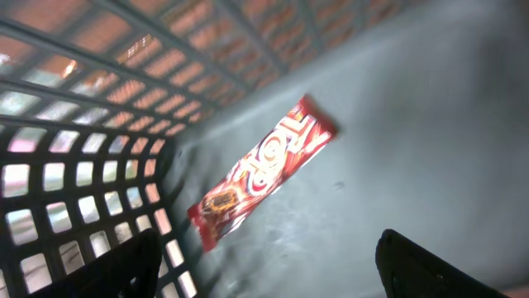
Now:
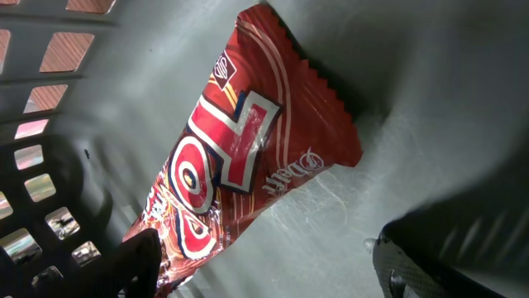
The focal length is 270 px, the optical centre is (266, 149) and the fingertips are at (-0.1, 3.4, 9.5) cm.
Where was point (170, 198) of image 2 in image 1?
[250, 165]
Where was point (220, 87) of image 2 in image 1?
[296, 113]
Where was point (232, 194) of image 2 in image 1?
[291, 153]
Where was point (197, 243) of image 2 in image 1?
[260, 187]
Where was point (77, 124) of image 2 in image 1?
[190, 136]
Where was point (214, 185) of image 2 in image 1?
[284, 149]
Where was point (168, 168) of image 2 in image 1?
[257, 148]
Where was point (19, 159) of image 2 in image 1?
[153, 146]
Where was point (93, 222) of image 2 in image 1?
[165, 198]
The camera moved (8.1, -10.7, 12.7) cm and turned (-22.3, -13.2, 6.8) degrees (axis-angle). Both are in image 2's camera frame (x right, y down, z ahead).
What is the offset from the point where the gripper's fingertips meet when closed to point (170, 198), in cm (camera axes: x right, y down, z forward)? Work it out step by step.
Match in image 1: (250, 165)
Lens distortion: small
Without the rotation = (250, 165) rotated by (22.3, 13.2, -6.8) degrees = (310, 54)
Shift in y = 54 - 198 = -144 px
Pixels from centre = 54 - 149 = -95 px
Depth = (focal length · move down - pixels from centre · move ahead) / shift = (270 · (-10.7) - (-95) · 12.7) / (-144) = (-2889 - (-1206.5)) / (-144) = -1682.5 / (-144) = 11.7 cm
Right of the camera = (x - centre x) · depth / focal length = (170 - 266) · 11.7 / 270 = -4.2 cm
Down from the camera = (y - centre y) · depth / focal length = (198 - 149) · 11.7 / 270 = 2.1 cm
Offset = (right, down, depth) - fingertips = (-4.2, 2.1, 11.7) - (-0.1, 3.4, 9.5) = (-4.1, -1.3, 2.2) cm
Between the fingers? no
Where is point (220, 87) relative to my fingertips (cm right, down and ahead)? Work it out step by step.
Match in image 1: (296, 113)
Lens distortion: small
Without the rotation = (296, 113) rotated by (22.3, 13.2, -6.8) degrees = (360, -21)
Shift in x = 360 - 220 = 140 px
Pixels from centre = 360 - 266 = 94 px
Depth = (focal length · move right - pixels from centre · move ahead) / shift = (270 · 8.1 - 94 · 12.7) / 140 = (2187 - 1193.8) / 140 = 993.2 / 140 = 7.1 cm
Right of the camera = (x - centre x) · depth / focal length = (220 - 266) · 7.1 / 270 = -1.2 cm
Down from the camera = (y - centre y) · depth / focal length = (87 - 149) · 7.1 / 270 = -1.6 cm
Offset = (right, down, depth) - fingertips = (-1.2, -1.6, 7.1) - (-0.1, 3.4, 9.5) = (-1.1, -5.0, -2.4) cm
Between the fingers? no
